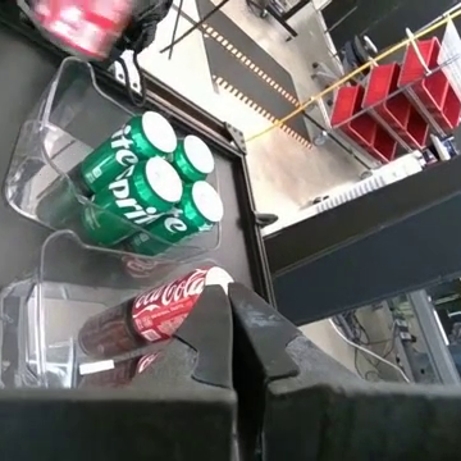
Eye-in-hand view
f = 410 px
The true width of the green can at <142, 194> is 2.4 inches.
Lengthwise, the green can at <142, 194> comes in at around 5.2 inches.
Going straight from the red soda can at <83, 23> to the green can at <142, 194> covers 6.9 inches.
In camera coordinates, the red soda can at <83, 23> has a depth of 13.2 inches.
